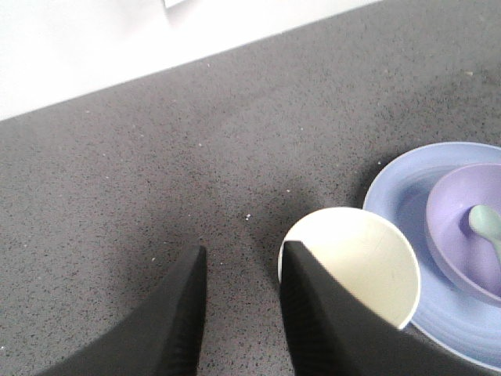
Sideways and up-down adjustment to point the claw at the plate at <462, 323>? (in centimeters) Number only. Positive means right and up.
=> (+18.7, -16.8)
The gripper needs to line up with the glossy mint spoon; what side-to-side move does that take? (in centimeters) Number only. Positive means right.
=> +23.9
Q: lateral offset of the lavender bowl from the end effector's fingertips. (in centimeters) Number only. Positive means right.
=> +21.0
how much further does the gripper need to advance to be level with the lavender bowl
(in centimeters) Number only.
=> 21.0
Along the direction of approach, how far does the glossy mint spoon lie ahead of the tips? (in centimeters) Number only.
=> 23.5
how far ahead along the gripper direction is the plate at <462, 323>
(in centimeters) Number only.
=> 15.7
